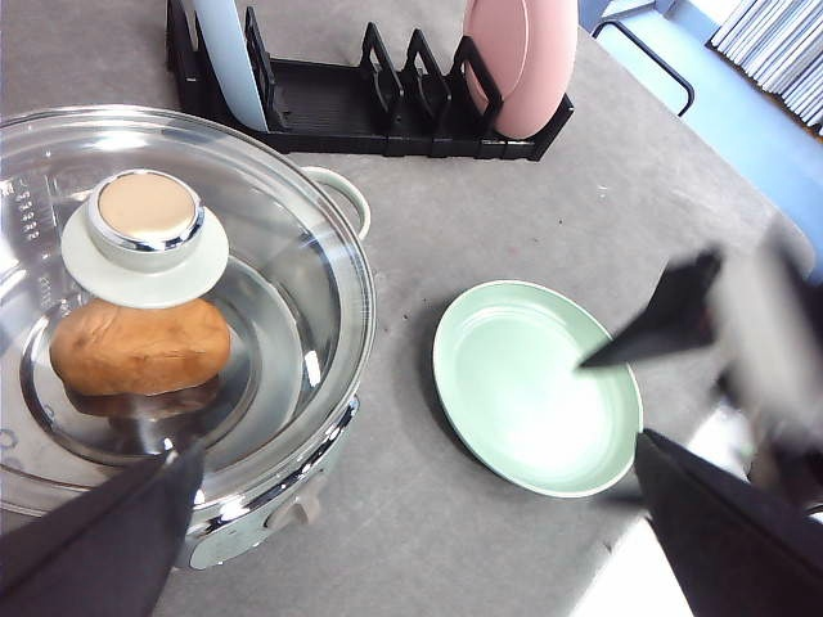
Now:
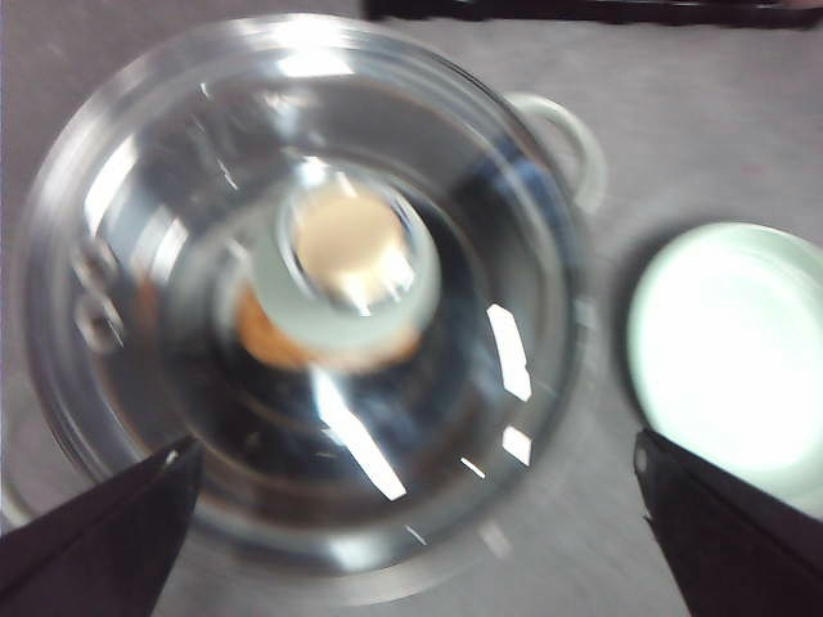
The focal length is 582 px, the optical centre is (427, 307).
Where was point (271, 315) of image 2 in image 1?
[83, 279]
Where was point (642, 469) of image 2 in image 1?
on the gripper
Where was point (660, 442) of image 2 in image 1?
on the gripper
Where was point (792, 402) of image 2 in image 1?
[575, 417]
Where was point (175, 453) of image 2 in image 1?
on the gripper
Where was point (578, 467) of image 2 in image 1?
[403, 488]
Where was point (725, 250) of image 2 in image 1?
[499, 303]
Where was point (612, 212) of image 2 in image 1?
[407, 282]
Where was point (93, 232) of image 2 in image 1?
out of view
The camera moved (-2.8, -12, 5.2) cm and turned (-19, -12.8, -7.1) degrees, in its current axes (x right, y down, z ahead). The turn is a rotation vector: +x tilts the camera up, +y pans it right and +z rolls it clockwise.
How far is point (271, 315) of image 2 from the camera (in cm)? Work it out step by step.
In image 1: (83, 279)
Lens distortion: small
Without the rotation = (83, 279) rotated by (19, 12.8, 7.1) degrees = (238, 53)
Parallax in y = 53 - 315 = -262 px
Pixels from centre = 53 - 307 = -254 px
Depth = (focal length * move down - pixels from centre * move ahead) / parallax = (582 * (-12) - (-254) * 5.2) / (-262) = (-6984 - (-1320.8)) / (-262) = -5663.2 / (-262) = 21.6 cm
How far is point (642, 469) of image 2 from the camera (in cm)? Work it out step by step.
In image 1: it moves with the camera, so can't triangulate
Depth: about 11.6 cm
